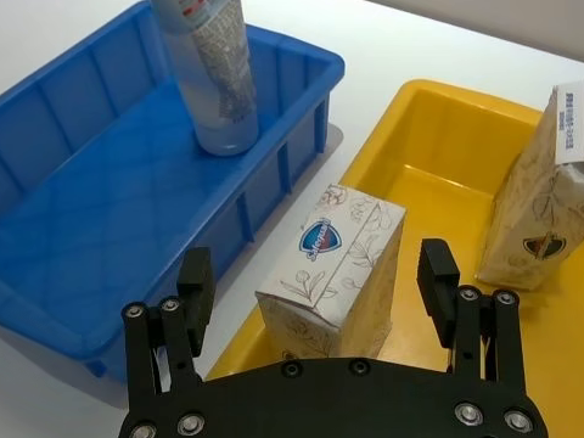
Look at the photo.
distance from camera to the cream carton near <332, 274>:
17.0 cm
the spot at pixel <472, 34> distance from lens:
43.9 cm
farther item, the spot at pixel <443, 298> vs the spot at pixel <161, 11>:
the spot at pixel <161, 11>
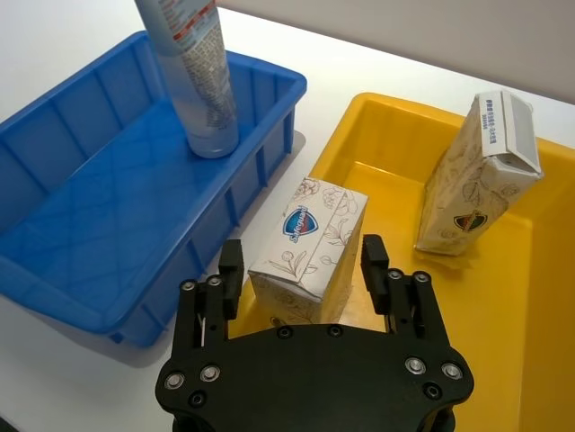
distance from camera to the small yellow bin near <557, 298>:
21.5 cm
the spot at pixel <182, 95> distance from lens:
26.7 cm
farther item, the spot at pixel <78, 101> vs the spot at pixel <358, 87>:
the spot at pixel <358, 87>
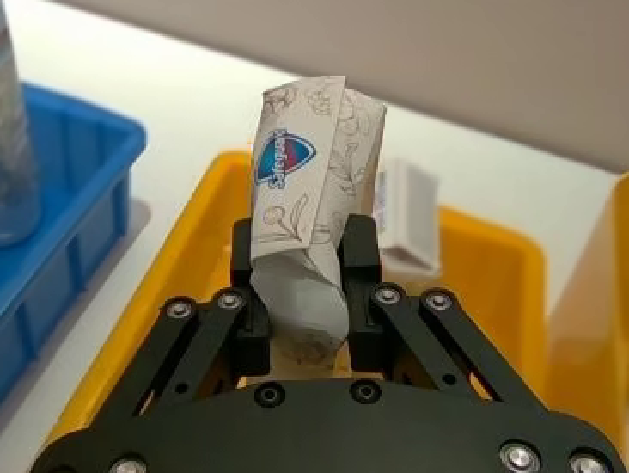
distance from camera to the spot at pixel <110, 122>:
36.2 cm
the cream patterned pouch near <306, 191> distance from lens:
15.9 cm
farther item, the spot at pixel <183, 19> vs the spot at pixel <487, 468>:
the spot at pixel <183, 19>
